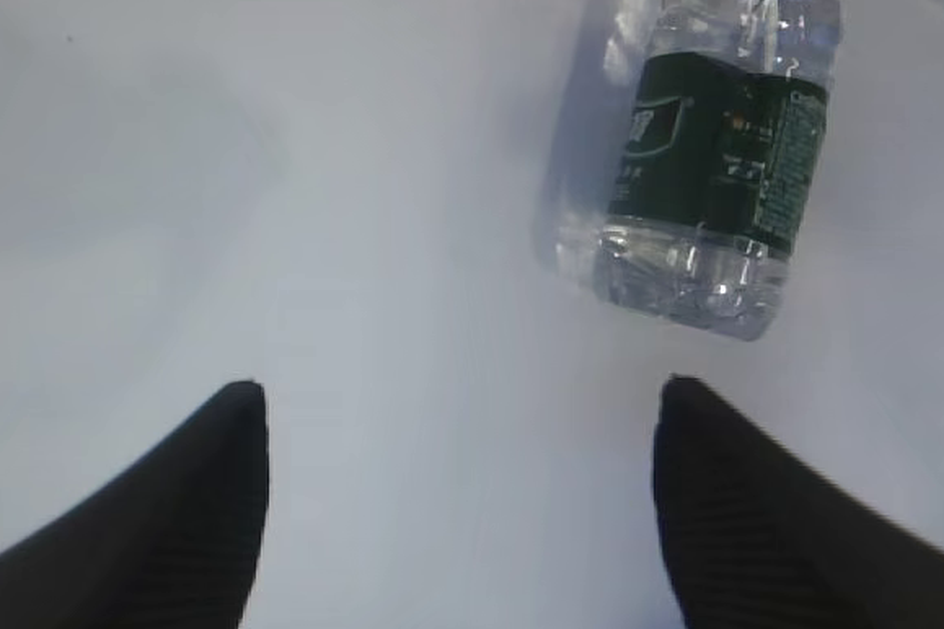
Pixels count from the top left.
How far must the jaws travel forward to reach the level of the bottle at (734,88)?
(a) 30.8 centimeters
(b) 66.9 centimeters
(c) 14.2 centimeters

(c) 14.2 centimeters

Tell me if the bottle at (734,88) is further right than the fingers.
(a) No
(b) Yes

(b) Yes

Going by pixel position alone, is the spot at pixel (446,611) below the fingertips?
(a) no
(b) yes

(b) yes

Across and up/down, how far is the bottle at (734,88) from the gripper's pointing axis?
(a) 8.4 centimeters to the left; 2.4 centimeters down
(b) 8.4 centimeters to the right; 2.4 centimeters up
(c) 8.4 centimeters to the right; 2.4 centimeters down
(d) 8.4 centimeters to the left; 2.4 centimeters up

(b) 8.4 centimeters to the right; 2.4 centimeters up

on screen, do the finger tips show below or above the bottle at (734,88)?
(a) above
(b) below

(b) below

